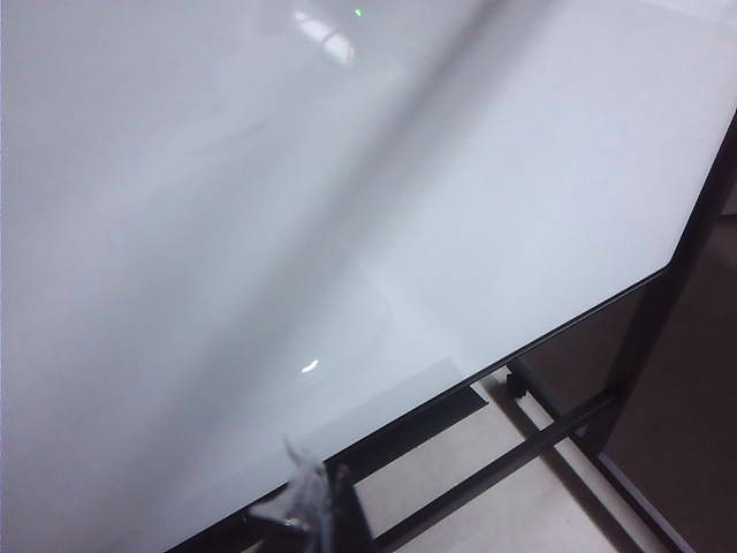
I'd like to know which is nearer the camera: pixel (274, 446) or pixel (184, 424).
pixel (184, 424)

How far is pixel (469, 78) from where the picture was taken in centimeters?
32.8 centimetres

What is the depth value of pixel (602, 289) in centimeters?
62.3 centimetres

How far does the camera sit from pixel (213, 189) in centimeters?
28.8 centimetres

